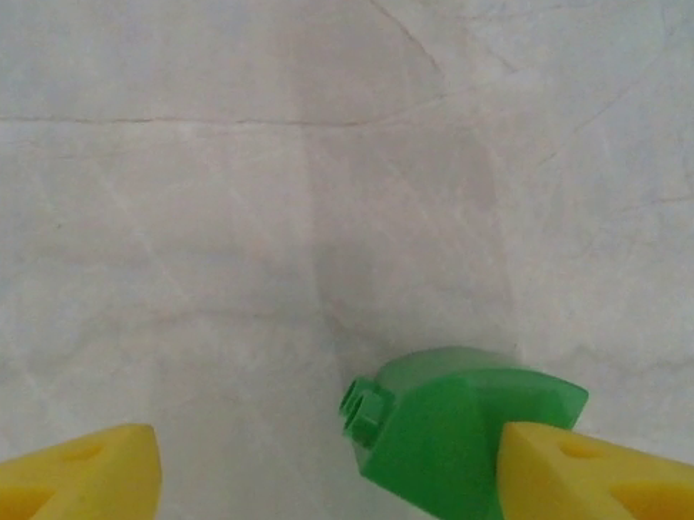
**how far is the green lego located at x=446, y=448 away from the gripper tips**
20 millimeters

